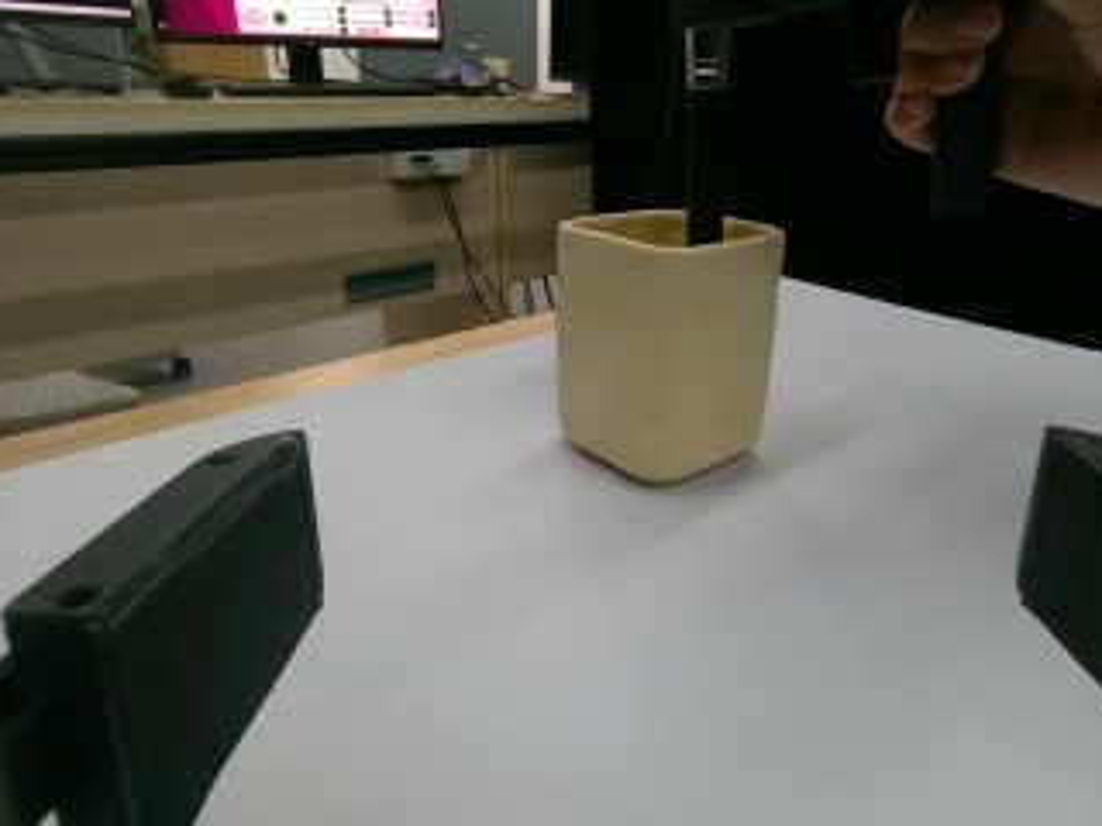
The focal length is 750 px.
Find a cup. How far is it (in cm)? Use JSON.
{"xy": [669, 304], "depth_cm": 29.9}
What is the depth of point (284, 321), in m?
1.469
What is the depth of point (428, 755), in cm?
20.4
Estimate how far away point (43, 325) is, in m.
1.210
